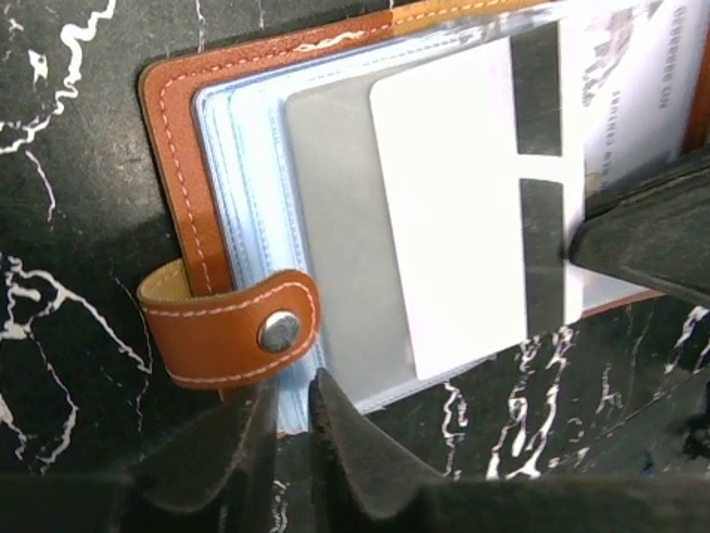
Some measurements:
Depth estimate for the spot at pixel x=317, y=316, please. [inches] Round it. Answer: 5 inches.
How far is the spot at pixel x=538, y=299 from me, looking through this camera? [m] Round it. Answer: 0.18 meters.
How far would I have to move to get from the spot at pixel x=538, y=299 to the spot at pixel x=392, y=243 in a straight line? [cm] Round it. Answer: 6 centimeters.
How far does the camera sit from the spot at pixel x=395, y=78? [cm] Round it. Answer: 13 centimeters.
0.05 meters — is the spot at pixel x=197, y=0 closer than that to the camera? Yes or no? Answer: No.
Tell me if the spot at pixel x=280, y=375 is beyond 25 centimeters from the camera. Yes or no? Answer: No.
